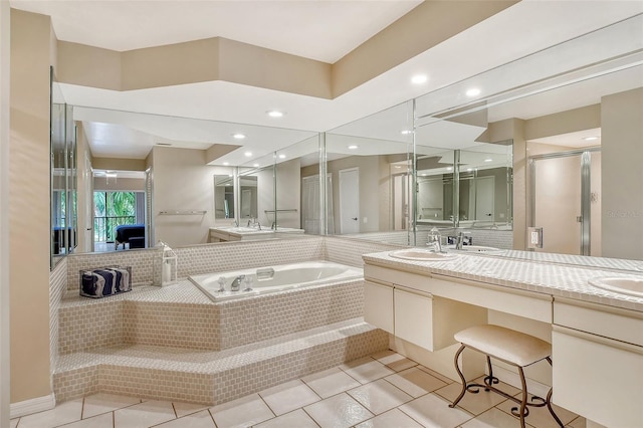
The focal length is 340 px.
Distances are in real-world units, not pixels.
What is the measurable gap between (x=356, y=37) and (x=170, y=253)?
244 centimetres

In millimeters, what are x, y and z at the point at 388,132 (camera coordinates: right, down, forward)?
(681, -834, 3416)

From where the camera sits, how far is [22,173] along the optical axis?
1979 mm

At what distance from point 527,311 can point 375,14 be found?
1923 mm

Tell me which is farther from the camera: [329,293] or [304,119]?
[304,119]

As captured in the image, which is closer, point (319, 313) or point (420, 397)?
point (420, 397)

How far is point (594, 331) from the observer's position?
1370 mm

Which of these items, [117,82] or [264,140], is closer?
[117,82]

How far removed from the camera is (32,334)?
203cm

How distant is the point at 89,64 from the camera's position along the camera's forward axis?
7.97 ft

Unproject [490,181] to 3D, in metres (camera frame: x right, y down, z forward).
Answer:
(1.26, -0.24, 2.50)

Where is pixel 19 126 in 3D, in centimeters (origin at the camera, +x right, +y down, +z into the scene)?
(-178, -52, 198)

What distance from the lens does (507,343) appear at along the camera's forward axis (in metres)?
1.85

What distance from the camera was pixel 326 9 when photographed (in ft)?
6.73

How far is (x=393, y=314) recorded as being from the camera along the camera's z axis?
237 cm

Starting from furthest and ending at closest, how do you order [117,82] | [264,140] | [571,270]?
[264,140] → [117,82] → [571,270]

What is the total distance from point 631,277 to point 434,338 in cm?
104

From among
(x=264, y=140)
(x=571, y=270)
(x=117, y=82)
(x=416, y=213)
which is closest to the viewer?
(x=571, y=270)

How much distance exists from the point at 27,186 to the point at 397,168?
288cm

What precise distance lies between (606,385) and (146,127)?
372 cm

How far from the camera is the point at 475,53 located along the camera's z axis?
2.05 m

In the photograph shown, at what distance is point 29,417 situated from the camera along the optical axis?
6.50ft

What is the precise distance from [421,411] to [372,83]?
225cm
